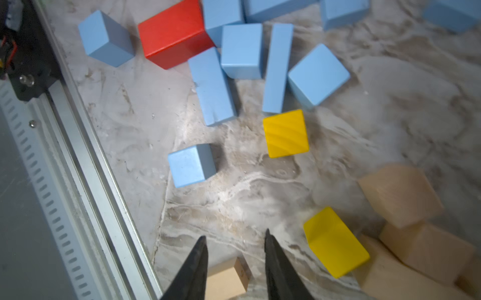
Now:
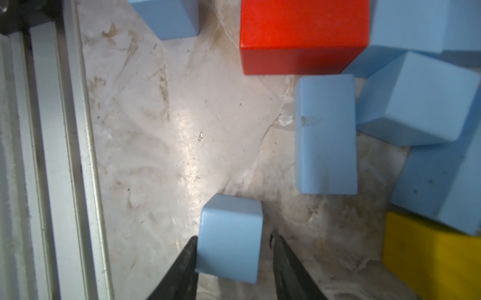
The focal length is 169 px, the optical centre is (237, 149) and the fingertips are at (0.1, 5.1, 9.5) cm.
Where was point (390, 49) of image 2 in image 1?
[216, 27]
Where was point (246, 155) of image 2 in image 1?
[180, 117]
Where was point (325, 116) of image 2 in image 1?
[205, 78]
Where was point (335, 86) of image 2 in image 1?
[206, 58]
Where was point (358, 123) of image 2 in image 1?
[227, 74]
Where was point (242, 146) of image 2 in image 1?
[176, 113]
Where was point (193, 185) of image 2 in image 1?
[157, 146]
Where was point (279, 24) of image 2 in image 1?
[160, 35]
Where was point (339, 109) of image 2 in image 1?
[211, 70]
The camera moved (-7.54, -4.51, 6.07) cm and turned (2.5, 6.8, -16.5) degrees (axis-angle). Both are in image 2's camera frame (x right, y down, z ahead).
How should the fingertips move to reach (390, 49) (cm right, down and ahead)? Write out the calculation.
Same point in image 1: (216, 27)
Lens distortion: small
With the camera's turn undone = (216, 27) rotated by (-2.5, -6.8, 16.5) degrees = (231, 33)
Parallax in x = 231 - 390 = -159 px
Pixels from centre = 231 - 237 = -6 px
Depth = (focal length * move right - pixels from centre * move ahead) / parallax = (169 * (-7.54) - (-6) * 6.07) / (-159) = (-1274.26 - (-36.42)) / (-159) = -1237.84 / (-159) = 7.8 cm
Right of the camera: about 7.1 cm
Down from the camera: about -4.3 cm
From the fingertips = (right, down, depth) - fingertips = (7.1, -4.3, 7.8) - (0.1, 5.1, 9.5) = (7.0, -9.4, -1.7) cm
Between the fingers? no
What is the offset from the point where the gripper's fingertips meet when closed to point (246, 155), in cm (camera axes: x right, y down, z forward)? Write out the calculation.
Same point in image 1: (180, 117)
Lens distortion: small
With the camera's turn undone = (180, 117) rotated by (-2.5, -6.8, 16.5) degrees = (169, 105)
Parallax in x = 169 - 246 = -77 px
Pixels from centre = 169 - 237 = -68 px
Depth = (focal length * move right - pixels from centre * move ahead) / parallax = (169 * (-7.54) - (-68) * 6.07) / (-77) = (-1274.26 - (-412.76)) / (-77) = -861.5 / (-77) = 11.2 cm
Right of the camera = (x - centre x) * depth / focal length = (246 - 237) * 11.2 / 169 = 0.6 cm
Down from the camera = (y - centre y) * depth / focal length = (155 - 149) * 11.2 / 169 = 0.4 cm
From the fingertips = (right, down, depth) - fingertips = (0.6, 0.4, 11.2) - (0.1, 5.1, 9.5) = (0.5, -4.7, 1.7) cm
Between the fingers? no
